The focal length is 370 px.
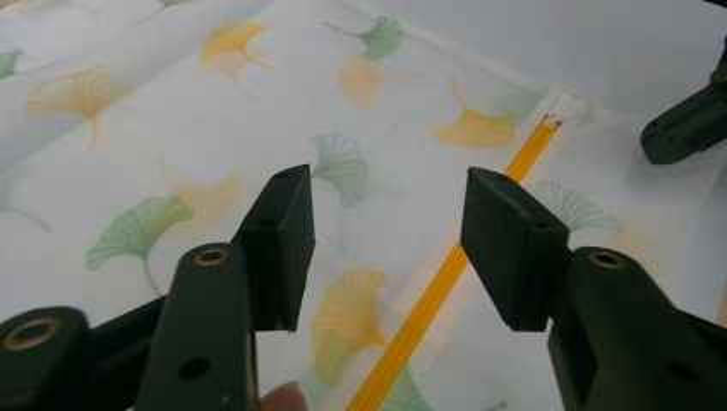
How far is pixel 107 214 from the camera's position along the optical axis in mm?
204

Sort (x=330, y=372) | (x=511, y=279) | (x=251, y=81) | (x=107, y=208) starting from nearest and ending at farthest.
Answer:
(x=511, y=279), (x=330, y=372), (x=107, y=208), (x=251, y=81)

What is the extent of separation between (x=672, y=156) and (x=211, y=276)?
243 mm

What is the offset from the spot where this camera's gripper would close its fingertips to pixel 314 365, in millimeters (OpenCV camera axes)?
(-26, 74, 54)

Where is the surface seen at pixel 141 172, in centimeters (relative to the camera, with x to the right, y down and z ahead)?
(-13.2, -2.0, 22.0)

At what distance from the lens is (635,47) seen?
29.5 centimetres

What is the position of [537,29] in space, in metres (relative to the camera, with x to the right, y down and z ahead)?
(0.141, -0.143, 0.301)

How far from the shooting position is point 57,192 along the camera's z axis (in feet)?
0.694

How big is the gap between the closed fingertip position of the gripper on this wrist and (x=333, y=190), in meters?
0.104

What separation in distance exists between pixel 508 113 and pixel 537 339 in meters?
0.145

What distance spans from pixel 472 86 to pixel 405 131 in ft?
0.217

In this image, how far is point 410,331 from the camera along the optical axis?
0.566 ft

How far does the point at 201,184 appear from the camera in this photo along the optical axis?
216mm

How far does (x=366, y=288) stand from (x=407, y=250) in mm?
30

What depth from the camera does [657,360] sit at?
0.050 meters

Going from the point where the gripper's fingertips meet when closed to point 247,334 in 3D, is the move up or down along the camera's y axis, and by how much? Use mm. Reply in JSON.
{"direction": "down", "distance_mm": 24}

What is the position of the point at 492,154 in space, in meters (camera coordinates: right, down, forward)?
(0.079, -0.031, 0.228)

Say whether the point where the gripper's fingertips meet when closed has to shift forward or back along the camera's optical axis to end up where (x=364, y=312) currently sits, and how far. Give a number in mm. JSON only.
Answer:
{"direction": "forward", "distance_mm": 68}

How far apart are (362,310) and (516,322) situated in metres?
0.101

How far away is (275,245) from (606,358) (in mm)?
61

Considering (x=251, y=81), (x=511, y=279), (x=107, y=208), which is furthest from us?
(x=251, y=81)

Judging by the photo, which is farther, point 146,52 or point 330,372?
point 146,52

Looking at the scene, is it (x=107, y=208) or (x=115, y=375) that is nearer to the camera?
(x=115, y=375)

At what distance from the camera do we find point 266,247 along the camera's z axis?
3.07 inches

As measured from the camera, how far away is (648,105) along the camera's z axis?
0.259 metres

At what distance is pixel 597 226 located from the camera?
0.207 metres

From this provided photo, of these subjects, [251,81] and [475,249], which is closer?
[475,249]
